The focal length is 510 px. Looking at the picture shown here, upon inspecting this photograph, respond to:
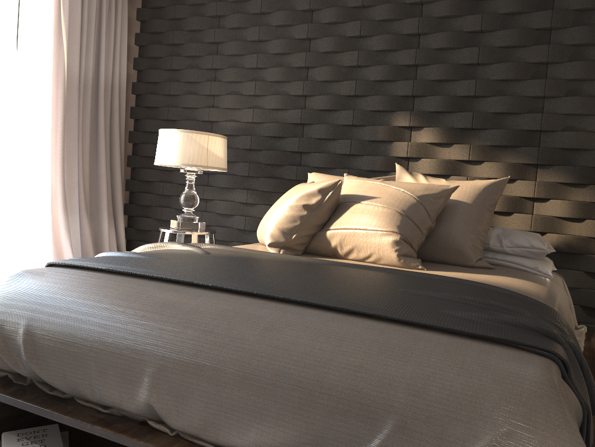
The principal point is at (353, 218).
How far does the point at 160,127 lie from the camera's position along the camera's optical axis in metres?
4.11

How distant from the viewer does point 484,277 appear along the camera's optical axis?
2184 millimetres

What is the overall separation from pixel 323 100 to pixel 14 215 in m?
2.21

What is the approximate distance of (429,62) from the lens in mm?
3267

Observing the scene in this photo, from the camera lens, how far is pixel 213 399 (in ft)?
4.08

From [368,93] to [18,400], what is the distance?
2617mm

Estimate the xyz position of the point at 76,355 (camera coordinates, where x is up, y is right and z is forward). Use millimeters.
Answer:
(-380, -770, 1419)

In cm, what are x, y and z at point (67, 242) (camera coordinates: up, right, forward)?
(-17, -203, 362)

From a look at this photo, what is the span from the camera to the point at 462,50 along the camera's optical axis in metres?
3.19

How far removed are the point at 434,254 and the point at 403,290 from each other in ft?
3.01

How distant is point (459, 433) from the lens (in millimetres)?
1046

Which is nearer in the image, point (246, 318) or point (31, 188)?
point (246, 318)

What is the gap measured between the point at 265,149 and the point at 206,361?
262cm

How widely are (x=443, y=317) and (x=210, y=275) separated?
0.77m

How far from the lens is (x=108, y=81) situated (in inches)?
160

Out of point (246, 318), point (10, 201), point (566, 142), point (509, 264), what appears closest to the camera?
point (246, 318)

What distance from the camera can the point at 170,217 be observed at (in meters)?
4.07

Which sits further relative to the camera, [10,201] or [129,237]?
[129,237]

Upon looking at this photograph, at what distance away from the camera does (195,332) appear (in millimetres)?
1347

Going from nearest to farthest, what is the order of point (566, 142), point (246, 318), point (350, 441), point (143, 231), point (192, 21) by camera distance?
1. point (350, 441)
2. point (246, 318)
3. point (566, 142)
4. point (192, 21)
5. point (143, 231)

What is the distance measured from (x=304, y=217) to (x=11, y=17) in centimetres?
250

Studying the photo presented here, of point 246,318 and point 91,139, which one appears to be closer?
point 246,318

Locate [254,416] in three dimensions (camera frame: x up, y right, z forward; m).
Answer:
(-0.46, -0.23, 1.20)
